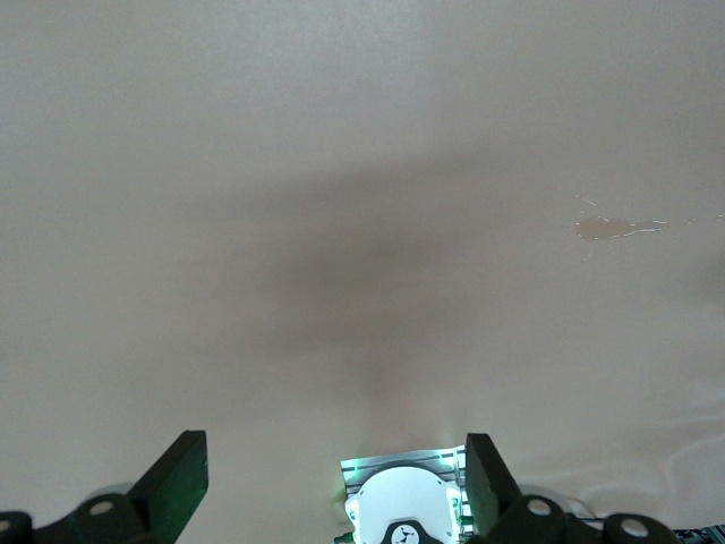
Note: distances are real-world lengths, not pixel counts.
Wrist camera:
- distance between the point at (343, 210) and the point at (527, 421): 16.9 in.
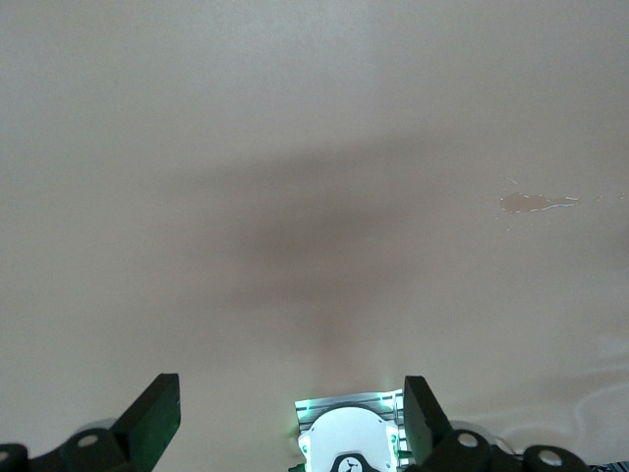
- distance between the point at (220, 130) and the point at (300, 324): 12.7 in.
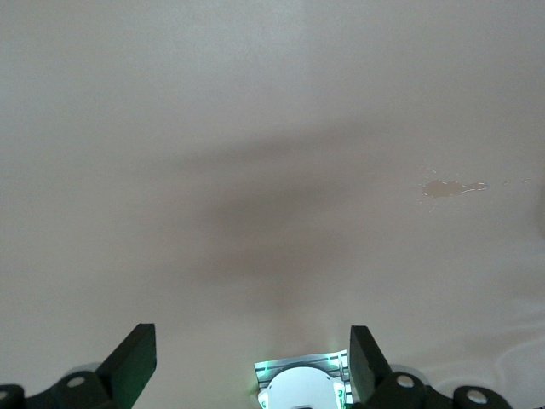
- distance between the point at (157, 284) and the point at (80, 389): 21.1 in.
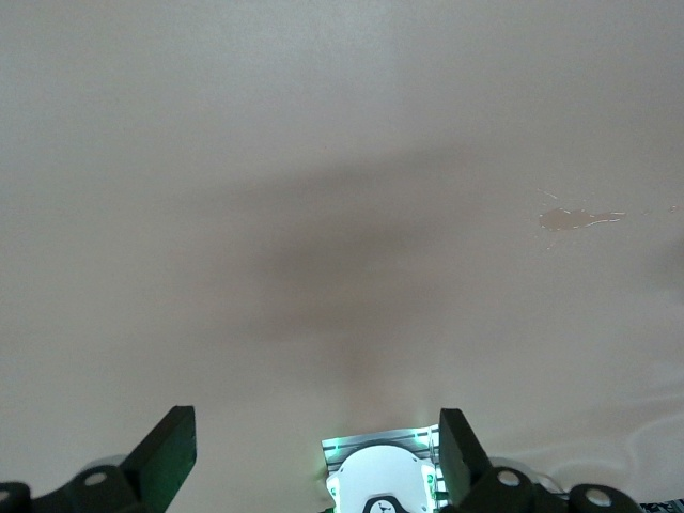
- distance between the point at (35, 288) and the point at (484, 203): 24.0 in.
